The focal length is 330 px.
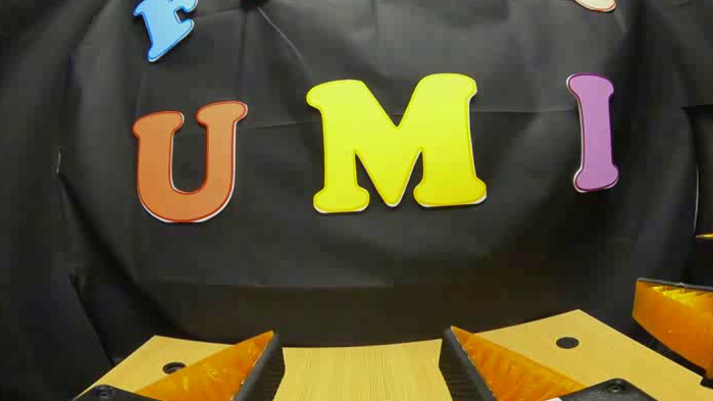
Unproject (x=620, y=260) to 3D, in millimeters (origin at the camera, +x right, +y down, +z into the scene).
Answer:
(660, 171, 608)

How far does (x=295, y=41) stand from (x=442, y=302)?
853 millimetres

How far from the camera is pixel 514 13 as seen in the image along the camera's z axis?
77.3cm

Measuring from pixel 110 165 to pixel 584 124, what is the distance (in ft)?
4.36

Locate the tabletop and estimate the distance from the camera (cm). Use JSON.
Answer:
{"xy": [328, 399], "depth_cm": 40.6}

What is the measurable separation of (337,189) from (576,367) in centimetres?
65.7

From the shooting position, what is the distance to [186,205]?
2.485ft

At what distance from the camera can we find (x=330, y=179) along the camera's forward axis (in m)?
0.76

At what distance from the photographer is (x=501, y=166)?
0.76 m

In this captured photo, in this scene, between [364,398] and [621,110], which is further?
[621,110]

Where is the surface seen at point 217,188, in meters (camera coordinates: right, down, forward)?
(-0.345, -0.035, 0.760)

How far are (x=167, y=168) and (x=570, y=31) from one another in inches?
48.70

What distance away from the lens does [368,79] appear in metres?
0.76

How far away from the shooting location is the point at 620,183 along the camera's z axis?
0.66 m

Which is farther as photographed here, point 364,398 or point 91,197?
point 91,197

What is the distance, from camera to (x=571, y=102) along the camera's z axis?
0.71 metres

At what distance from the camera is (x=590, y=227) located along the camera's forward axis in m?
0.71
